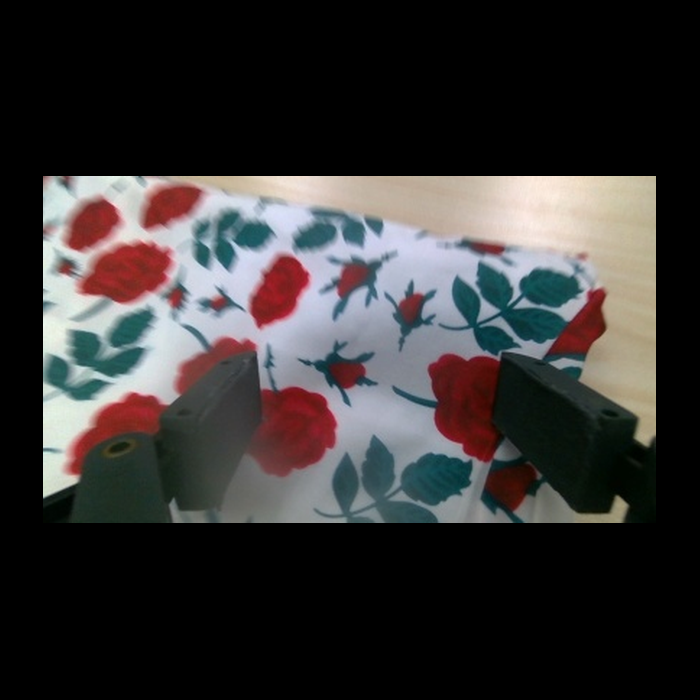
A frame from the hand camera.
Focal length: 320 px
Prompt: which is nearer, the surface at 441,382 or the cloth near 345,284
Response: surface at 441,382

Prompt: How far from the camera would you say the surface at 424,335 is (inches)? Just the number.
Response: 4.0

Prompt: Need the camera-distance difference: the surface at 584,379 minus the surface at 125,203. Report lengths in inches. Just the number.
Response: -2.2

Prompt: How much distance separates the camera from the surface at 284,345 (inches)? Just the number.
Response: 4.1

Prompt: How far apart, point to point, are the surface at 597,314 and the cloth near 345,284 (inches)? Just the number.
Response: 3.5

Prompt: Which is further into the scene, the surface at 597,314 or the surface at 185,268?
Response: surface at 185,268

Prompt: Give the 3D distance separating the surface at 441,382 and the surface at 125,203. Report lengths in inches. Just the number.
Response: 7.0

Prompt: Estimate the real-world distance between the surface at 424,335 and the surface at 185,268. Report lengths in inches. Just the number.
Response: 4.3

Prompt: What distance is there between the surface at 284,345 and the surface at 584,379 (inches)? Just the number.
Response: 3.9

